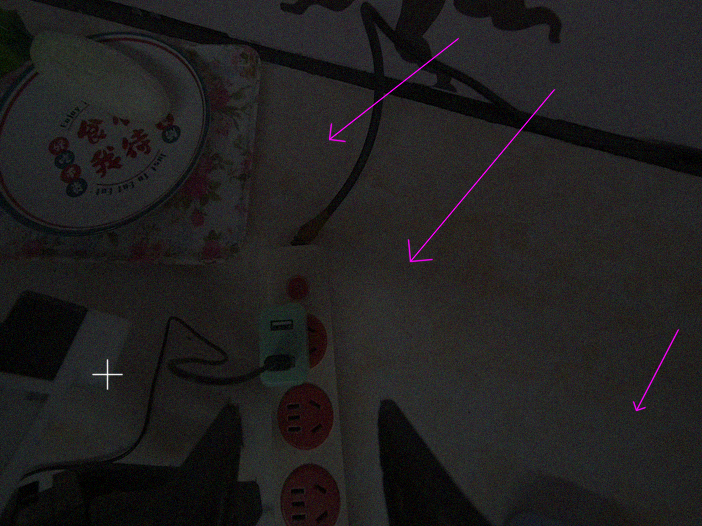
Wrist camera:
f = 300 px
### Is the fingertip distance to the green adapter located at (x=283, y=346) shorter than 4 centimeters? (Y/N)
N.

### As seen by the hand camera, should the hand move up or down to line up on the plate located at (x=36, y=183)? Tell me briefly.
Head up to aim at the plate located at (x=36, y=183).

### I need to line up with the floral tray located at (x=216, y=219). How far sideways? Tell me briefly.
Estimate: 8.5 centimeters to the left.

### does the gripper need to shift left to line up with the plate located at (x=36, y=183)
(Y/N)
Y.

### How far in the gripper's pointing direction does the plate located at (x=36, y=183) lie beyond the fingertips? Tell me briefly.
About 19.9 centimeters.

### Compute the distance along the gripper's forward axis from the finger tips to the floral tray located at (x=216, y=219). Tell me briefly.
Around 18.8 centimeters to go.

